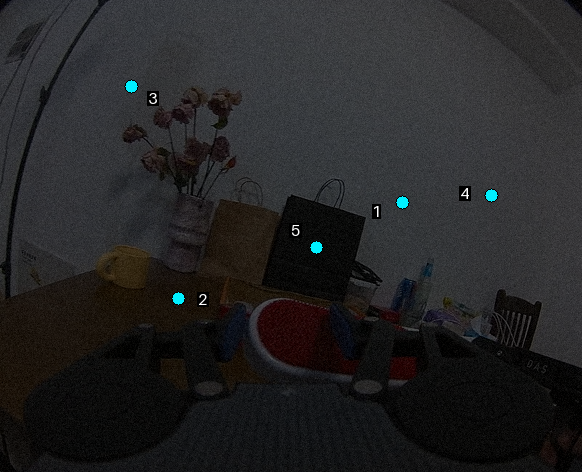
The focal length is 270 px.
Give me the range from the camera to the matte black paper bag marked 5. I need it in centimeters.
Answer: 83.2 centimetres
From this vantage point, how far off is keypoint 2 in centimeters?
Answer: 57.0 centimetres
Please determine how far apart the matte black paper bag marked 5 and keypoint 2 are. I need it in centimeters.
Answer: 44.0 centimetres
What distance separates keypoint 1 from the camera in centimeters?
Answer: 96.0 centimetres
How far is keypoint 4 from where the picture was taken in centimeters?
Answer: 99.8 centimetres
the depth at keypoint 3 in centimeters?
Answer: 84.0 centimetres
